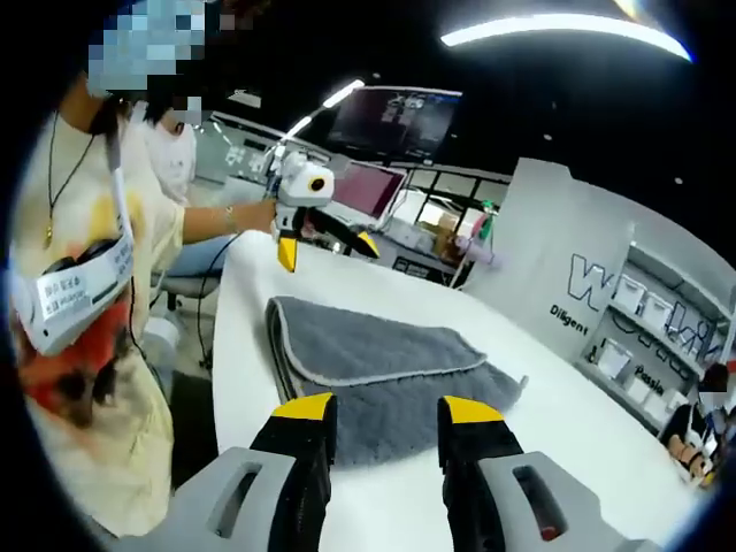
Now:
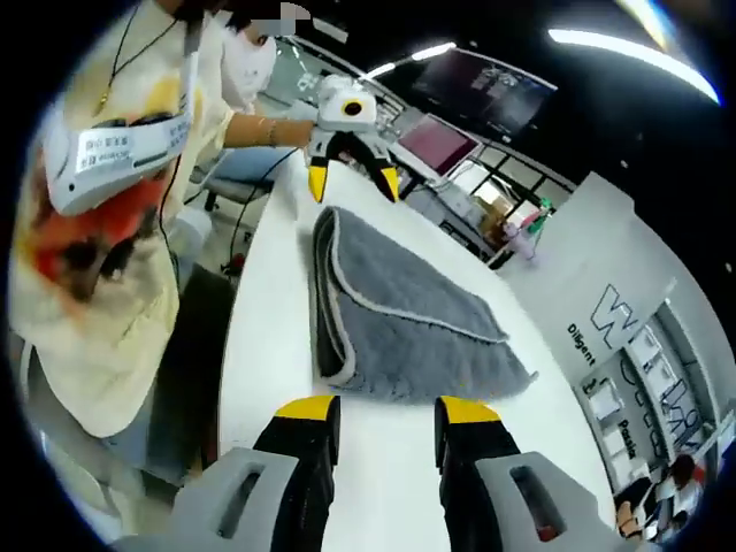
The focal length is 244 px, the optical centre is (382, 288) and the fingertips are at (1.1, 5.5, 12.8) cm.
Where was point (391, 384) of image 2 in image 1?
[372, 450]
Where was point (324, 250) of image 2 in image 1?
[279, 344]
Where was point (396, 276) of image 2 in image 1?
[353, 345]
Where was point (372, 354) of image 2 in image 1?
[345, 429]
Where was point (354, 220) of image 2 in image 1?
[298, 304]
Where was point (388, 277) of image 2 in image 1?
[345, 349]
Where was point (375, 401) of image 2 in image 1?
[360, 469]
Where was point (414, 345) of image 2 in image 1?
[388, 405]
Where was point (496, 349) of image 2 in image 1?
[476, 373]
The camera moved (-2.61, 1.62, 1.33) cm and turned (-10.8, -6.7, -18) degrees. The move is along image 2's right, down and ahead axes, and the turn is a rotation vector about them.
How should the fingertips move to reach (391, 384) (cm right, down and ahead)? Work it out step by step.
Match in image 1: (372, 450)
Lens distortion: too large to triangulate
Estimated depth: about 15.8 cm
Right of the camera: about 0.6 cm
Down from the camera: about 6.6 cm
Offset = (right, down, depth) - fingertips = (0.6, 6.6, 15.8) - (1.1, 5.5, 12.8) = (-0.5, 1.1, 3.0) cm
Between the fingers? no
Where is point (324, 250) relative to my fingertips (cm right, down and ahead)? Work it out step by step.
Match in image 1: (279, 344)
Lens distortion: too large to triangulate
Estimated depth: about 21.9 cm
Right of the camera = (x - centre x) * depth / focal length = (324 - 382) * 21.9 / 244 = -5.2 cm
Down from the camera = (y - centre y) * depth / focal length = (250 - 288) * 21.9 / 244 = -3.4 cm
Offset = (right, down, depth) - fingertips = (-5.2, -3.4, 21.9) - (1.1, 5.5, 12.8) = (-6.3, -8.9, 9.1) cm
Between the fingers? no
